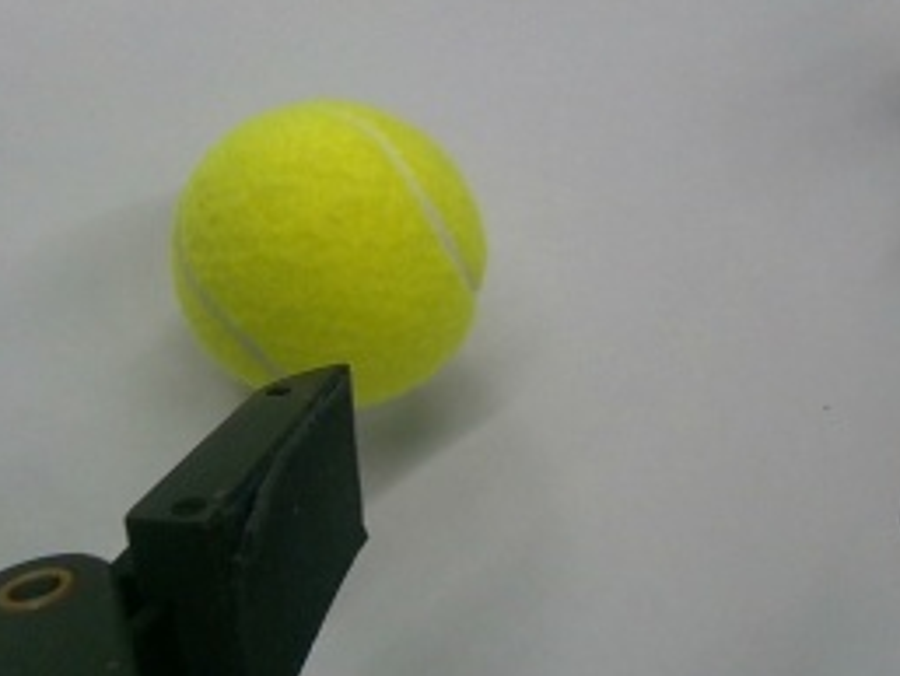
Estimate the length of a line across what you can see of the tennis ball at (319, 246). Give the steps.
True span ≈ 6.1 cm
Opposite edges: (175, 219), (481, 277)
Span in pixels = √((481 − 175)² + (277 − 219)²) = 311 px
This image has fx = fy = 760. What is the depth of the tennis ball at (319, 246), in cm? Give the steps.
Depth = focal length × true span / span in pixels = 760 × 6.1 / 311 = 14.9 cm
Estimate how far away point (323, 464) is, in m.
0.087
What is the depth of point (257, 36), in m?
0.240
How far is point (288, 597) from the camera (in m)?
0.077
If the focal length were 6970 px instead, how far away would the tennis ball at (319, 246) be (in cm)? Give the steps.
Depth = focal length × true span / span in pixels = 6970 × 6.1 / 311 = 136.7 cm
